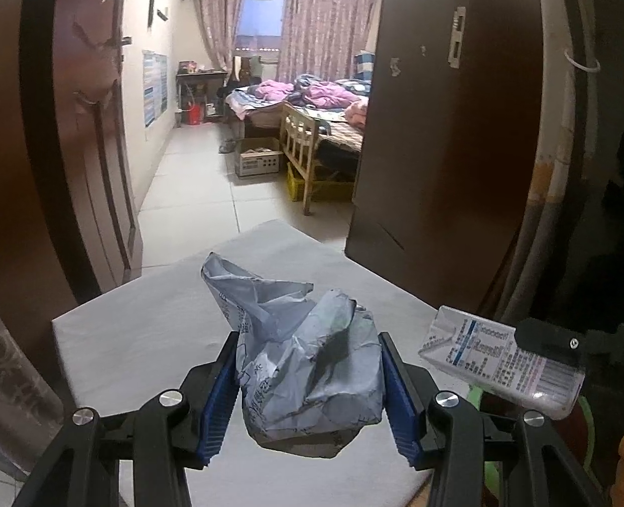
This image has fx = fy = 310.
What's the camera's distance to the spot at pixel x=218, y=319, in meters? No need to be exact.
That's 0.46 m.

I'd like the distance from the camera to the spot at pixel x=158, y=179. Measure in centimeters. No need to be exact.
206 cm.

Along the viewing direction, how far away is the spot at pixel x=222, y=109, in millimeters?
3723 mm from the camera.

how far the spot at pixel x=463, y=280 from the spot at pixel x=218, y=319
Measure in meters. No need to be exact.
Estimated: 0.48 m.

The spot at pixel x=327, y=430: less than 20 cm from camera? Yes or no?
Yes

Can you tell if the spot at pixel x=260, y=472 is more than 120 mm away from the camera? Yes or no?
Yes

